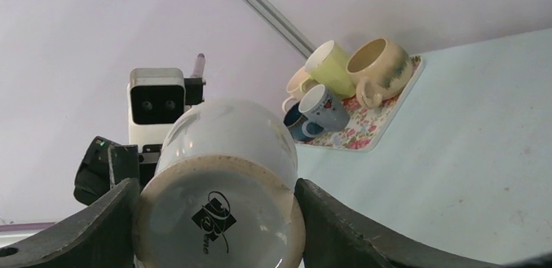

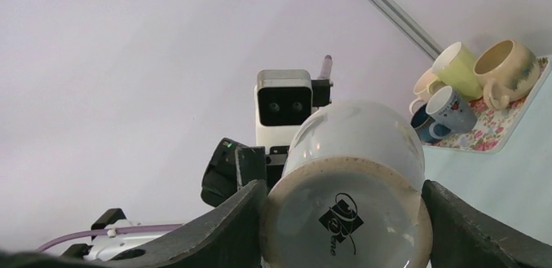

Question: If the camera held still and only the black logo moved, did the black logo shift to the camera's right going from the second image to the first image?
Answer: no

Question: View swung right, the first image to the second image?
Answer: no

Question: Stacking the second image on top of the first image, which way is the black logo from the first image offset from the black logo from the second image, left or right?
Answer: left

